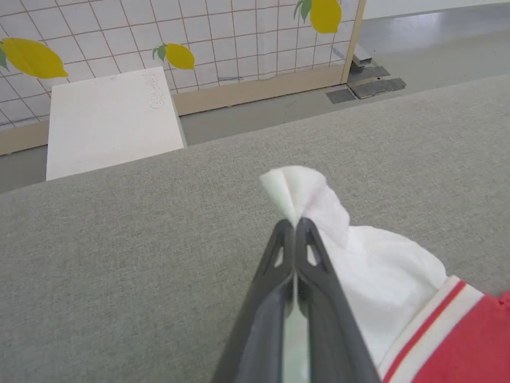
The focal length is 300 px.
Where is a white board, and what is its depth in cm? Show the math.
Position in the image: (108, 120)
Opposite edges: (48, 134), (174, 105)
Apparent size = sqrt((174 - 48)^2 + (134 - 105)^2) = 129 px
Physical size: about 22.7 cm
Distance = focal length * physical size / apparent size = 300 * 22.7 / 129 = 52.8 cm
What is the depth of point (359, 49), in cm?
83.7
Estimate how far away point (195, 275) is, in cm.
17.6
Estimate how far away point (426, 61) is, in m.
0.974
